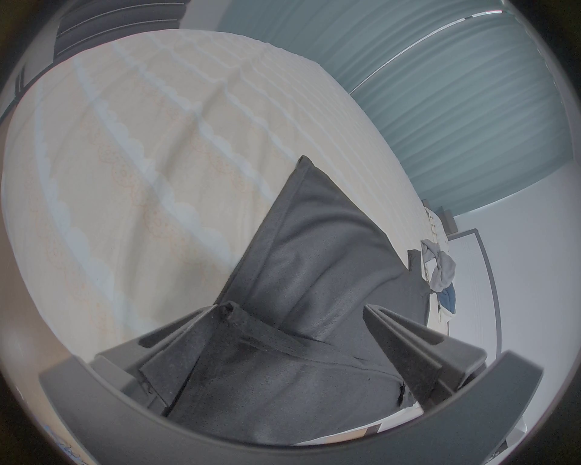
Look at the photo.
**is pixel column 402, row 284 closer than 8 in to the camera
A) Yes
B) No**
B) No

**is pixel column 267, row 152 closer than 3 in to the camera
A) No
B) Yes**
A) No

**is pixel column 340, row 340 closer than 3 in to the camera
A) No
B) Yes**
A) No

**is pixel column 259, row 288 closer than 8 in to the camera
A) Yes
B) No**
A) Yes

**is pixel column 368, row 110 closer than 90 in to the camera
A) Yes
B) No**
A) Yes

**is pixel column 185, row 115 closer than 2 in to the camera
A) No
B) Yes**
A) No

